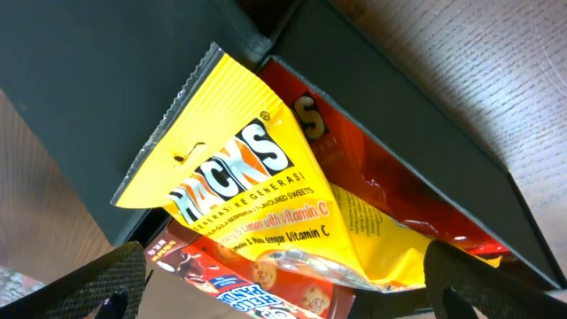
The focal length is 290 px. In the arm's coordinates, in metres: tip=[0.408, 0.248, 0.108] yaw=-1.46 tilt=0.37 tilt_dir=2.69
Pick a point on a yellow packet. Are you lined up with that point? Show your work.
Yellow packet: pixel (258, 190)
Where the gripper would land: (293, 204)
Offset right in the image: about -0.016 m
Offset up in the image: about -0.001 m
Image right, in the arm's axes = (cos(yaw), sin(yaw)) = (cos(-1.46), sin(-1.46)) = (0.111, -0.994)
Image up, in the arm's axes = (-sin(yaw), cos(yaw)) = (0.994, 0.111)
Move = offset right * image right + offset up * image up = -0.016 * (0.111, -0.994) + (-0.001) * (0.994, 0.111) = (-0.003, 0.016) m
New position = tip + move = (0.408, 0.248) + (-0.003, 0.016) = (0.405, 0.264) m
Distance to move = sqrt((-0.003)^2 + 0.016^2) = 0.016 m
Lined up (within 0.02 m)? 0.016 < 0.02, so yes
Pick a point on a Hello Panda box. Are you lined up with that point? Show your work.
Hello Panda box: pixel (252, 292)
Where the gripper would land: (293, 204)
Offset right in the image: about -0.025 m
Offset up in the image: about -0.104 m
Image right, in the arm's axes = (cos(yaw), sin(yaw)) = (cos(-1.46), sin(-1.46)) = (0.111, -0.994)
Image up, in the arm's axes = (-sin(yaw), cos(yaw)) = (0.994, 0.111)
Move = offset right * image right + offset up * image up = -0.025 * (0.111, -0.994) + (-0.104) * (0.994, 0.111) = (-0.106, 0.013) m
New position = tip + move = (0.408, 0.248) + (-0.106, 0.013) = (0.302, 0.261) m
Distance to move = sqrt((-0.106)^2 + 0.013^2) = 0.107 m
Lined up (within 0.02 m)? 0.107 >= 0.02, so no
